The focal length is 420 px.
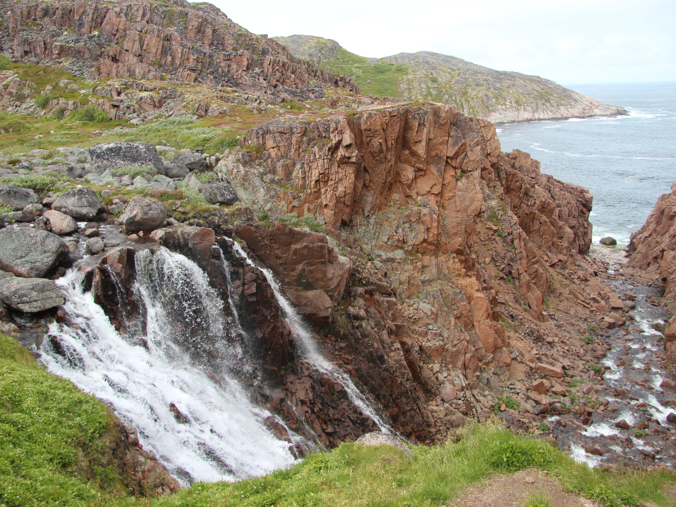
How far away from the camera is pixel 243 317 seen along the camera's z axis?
17492 mm

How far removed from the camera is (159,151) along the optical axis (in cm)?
2707

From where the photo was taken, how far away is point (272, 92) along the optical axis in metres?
49.1

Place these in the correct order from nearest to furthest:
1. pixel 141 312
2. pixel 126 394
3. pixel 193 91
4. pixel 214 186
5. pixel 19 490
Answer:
pixel 19 490
pixel 126 394
pixel 141 312
pixel 214 186
pixel 193 91

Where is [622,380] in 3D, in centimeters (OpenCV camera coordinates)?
(1591, 711, 2343)

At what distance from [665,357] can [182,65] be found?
51236mm

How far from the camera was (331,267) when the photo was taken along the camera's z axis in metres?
20.4

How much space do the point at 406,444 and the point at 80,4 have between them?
61625 millimetres

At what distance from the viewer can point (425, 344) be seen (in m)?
21.3

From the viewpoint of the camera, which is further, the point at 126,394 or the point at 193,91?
the point at 193,91

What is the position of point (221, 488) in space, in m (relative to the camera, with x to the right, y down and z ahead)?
(-2.69, 5.42, 9.65)

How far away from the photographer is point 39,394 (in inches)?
384

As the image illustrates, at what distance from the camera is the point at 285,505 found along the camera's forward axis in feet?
28.6

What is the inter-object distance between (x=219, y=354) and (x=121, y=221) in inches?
301

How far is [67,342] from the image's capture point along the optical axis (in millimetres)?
12818

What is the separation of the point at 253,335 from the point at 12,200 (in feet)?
39.3

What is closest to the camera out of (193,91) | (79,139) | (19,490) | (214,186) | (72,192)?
(19,490)

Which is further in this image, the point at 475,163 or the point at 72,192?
the point at 475,163

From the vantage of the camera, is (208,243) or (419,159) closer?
(208,243)

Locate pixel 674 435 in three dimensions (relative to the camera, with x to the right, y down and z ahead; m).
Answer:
(15.53, 8.39, 19.36)

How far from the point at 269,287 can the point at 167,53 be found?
4150 centimetres

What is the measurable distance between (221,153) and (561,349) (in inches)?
941

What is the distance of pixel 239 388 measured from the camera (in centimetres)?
1599
